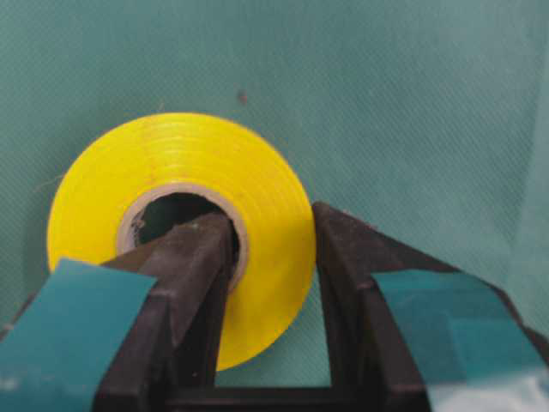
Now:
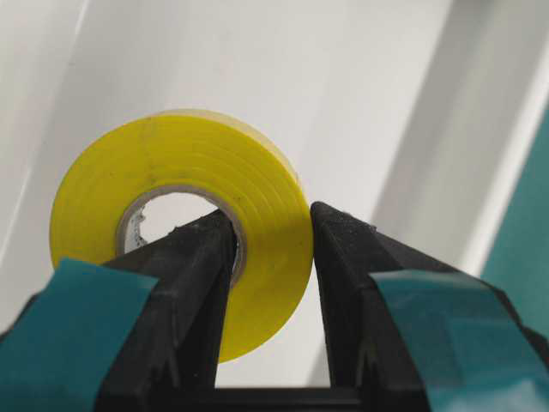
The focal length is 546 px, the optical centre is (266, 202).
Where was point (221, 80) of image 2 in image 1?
out of view
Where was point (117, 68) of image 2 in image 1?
out of view
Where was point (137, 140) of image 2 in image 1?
moved
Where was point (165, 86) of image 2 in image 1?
out of view
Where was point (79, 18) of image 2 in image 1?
out of view
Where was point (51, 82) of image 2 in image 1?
out of view
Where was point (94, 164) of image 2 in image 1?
moved
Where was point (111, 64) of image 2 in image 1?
out of view
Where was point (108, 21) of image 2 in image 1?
out of view
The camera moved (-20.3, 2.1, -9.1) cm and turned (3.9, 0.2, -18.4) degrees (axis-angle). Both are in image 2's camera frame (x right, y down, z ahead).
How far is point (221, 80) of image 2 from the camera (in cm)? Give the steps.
Match in image 1: out of view, so can't triangulate
Depth by eye ≈ 25.4 cm
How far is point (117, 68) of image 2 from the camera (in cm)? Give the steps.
Match in image 1: out of view, so can't triangulate
Depth by eye ≈ 25.3 cm
